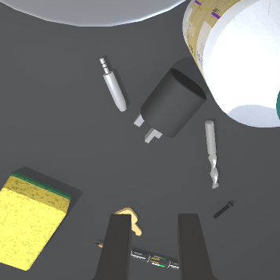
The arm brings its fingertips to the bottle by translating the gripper 46 mm to the right, 75 mm up and 15 mm forward.
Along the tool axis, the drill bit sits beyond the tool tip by 139 mm.
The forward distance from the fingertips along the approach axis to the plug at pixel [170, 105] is 113 mm.
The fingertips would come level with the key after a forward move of 137 mm.
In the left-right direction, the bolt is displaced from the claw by 75 mm to the right.
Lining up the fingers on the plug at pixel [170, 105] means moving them 13 mm to the right and 4 mm up.
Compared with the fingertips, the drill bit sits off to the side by 55 mm to the right.
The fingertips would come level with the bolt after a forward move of 139 mm.
